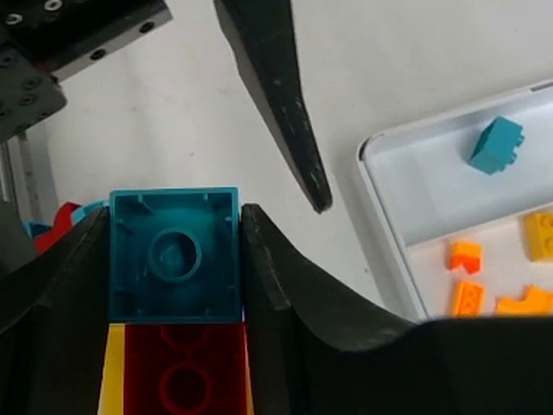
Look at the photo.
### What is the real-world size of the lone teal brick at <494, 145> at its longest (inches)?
About 1.7 inches.

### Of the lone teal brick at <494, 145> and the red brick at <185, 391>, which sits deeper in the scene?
The lone teal brick.

